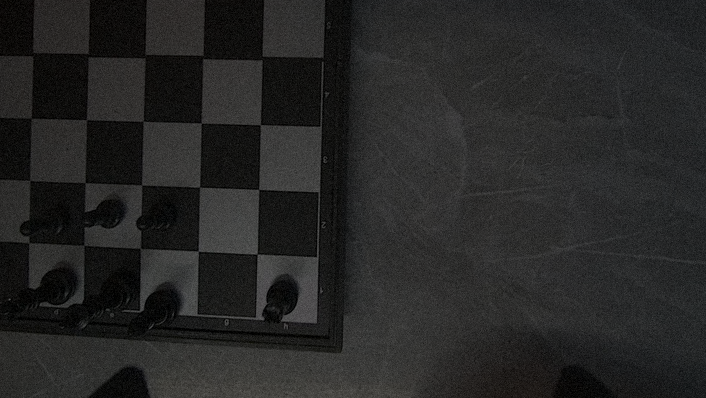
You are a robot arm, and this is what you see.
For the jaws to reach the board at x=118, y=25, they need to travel 13.6 centimetres left, 3.6 centimetres up and 19.6 centimetres forward.
